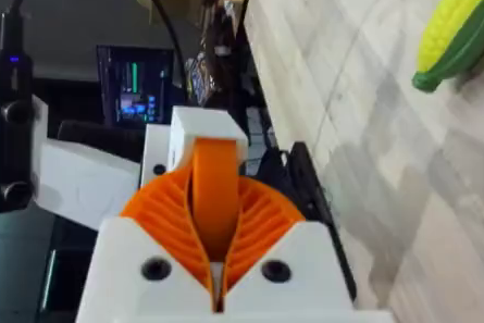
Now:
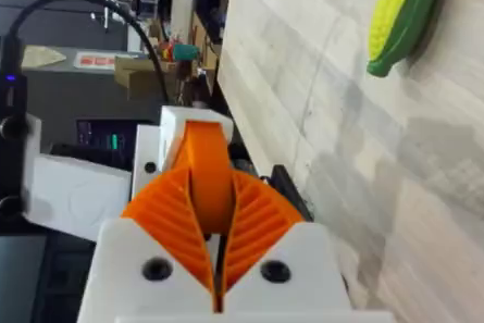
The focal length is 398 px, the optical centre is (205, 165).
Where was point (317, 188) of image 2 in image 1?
[337, 177]
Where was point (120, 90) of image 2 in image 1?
[142, 12]
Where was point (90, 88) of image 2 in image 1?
[111, 7]
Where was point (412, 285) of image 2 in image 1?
[421, 307]
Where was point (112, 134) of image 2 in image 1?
[132, 62]
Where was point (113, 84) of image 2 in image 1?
[135, 5]
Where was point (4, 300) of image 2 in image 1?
[26, 213]
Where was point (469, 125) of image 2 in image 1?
out of view
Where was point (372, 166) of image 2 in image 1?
[399, 172]
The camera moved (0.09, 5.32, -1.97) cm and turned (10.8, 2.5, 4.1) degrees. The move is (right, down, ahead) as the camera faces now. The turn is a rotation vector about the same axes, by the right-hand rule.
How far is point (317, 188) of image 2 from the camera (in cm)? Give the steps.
Same point in image 1: (337, 177)
Lens distortion: small
With the camera's turn undone = (337, 177) rotated by (-10.8, -2.5, -4.1) degrees = (324, 244)
Parallax in y = 244 − 188 = 56 px
Pixels from centre = 244 − 165 = 79 px
Depth = (focal length × move down − pixels from centre × move ahead) / parallax = (398 × 5.32 − 79 × (-1.97)) / 56 = (2117.36 − (-155.63)) / 56 = 2272.99 / 56 = 40.6 cm
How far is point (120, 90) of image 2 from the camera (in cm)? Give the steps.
Same point in image 1: (142, 12)
Lens distortion: small
With the camera's turn undone = (142, 12) rotated by (-10.8, -2.5, -4.1) degrees = (120, 97)
Parallax in y = 97 − 90 = 7 px, too small to triangulate
Depth by eye ≈ 300.5 cm
